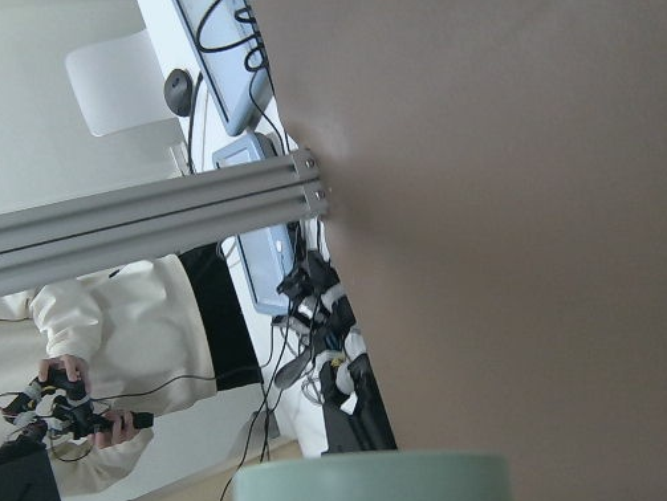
[request] Taking depth into account, what's the distance between the surface at (263, 351) and the surface at (123, 406) in cm?
[reply] 42 cm
[request] Checking: how far is the surface at (471, 373) from the surface at (313, 138) in cm?
[reply] 28 cm
[request] The surface at (313, 138) or the surface at (123, 406): which one is farther away from the camera?
[reply] The surface at (123, 406)
[request] Give me the range from the camera to the surface at (337, 29). Report lengths in cm.
[reply] 54 cm
